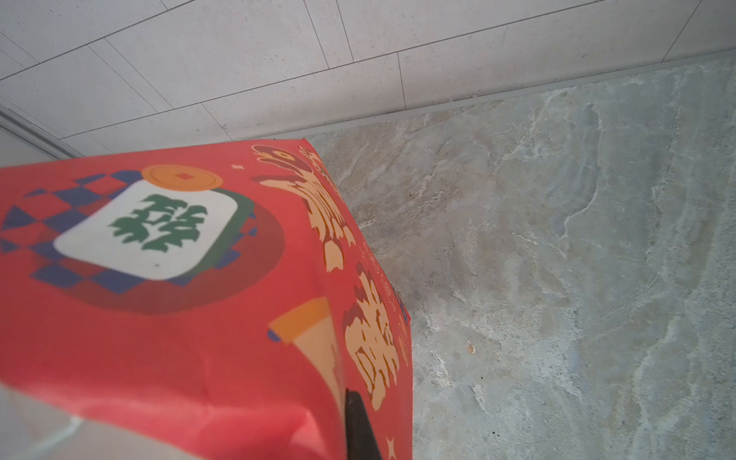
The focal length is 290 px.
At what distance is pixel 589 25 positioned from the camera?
14.35 inches

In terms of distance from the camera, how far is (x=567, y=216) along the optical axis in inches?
13.12

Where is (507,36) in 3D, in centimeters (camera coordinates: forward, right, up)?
(37.5, 16.7, 21.8)

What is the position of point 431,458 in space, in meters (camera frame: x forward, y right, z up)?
(0.275, 0.060, -0.206)

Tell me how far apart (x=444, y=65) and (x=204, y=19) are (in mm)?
317

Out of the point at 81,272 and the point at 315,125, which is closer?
the point at 81,272

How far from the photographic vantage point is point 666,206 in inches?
12.39

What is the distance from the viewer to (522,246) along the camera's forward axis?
1.087ft

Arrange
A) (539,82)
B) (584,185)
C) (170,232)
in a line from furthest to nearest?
(539,82)
(584,185)
(170,232)

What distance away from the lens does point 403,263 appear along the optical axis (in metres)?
0.357

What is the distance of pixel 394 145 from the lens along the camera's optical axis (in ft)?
1.408

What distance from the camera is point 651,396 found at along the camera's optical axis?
25.8 centimetres

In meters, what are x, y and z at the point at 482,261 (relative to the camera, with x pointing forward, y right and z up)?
(0.335, 0.127, -0.034)

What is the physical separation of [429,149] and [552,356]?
0.869 ft

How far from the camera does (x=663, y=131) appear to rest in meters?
0.347

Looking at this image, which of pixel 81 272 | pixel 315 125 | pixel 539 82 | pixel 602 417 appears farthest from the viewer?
pixel 315 125

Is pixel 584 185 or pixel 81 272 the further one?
pixel 584 185

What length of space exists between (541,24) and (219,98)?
1.508 feet

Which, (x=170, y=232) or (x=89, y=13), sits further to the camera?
(x=89, y=13)

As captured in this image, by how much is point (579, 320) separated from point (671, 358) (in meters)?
0.066

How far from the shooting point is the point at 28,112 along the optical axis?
0.503 metres

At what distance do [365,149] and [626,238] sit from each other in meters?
0.316

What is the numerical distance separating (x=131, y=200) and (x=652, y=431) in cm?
38.4
